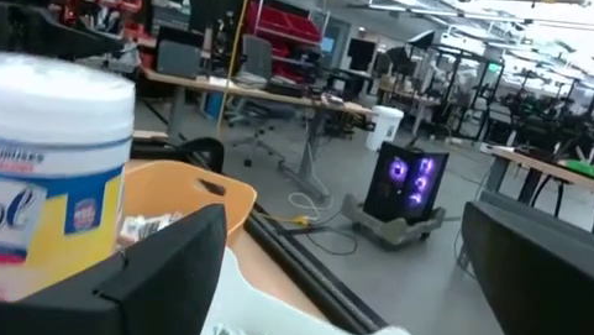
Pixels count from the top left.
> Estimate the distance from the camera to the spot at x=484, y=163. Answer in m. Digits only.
5.22
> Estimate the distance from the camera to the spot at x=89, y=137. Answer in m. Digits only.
0.26
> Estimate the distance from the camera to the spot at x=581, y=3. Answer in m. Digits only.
4.33
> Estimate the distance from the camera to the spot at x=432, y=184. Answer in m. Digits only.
3.23
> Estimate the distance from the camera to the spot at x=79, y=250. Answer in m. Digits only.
0.27
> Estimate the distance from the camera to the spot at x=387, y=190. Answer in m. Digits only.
3.17
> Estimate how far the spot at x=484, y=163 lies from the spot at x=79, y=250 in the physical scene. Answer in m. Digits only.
5.60
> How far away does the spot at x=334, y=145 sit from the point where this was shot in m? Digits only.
5.24
